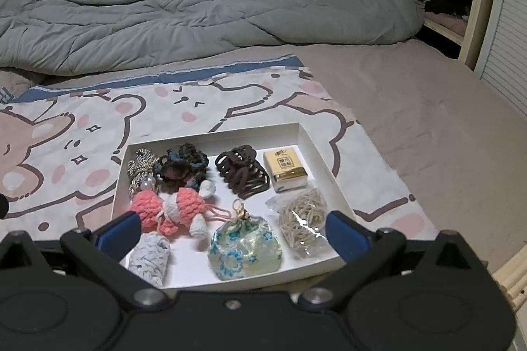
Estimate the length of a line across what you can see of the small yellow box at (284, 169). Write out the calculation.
Physical size ≈ 5.6 cm
Endpoints: (269, 175), (301, 163)
Apparent size = √((301 - 269)² + (175 - 163)²) = 34 px
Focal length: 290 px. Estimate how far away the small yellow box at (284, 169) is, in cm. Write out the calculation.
Distance = focal length · physical size / apparent size = 290 · 5.6 / 34 = 47.8 cm
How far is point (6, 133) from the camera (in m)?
0.575
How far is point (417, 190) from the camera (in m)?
0.447
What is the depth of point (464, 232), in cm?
35.5
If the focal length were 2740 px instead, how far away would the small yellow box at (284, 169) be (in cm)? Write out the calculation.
Distance = focal length · physical size / apparent size = 2740 · 5.6 / 34 = 451.3 cm
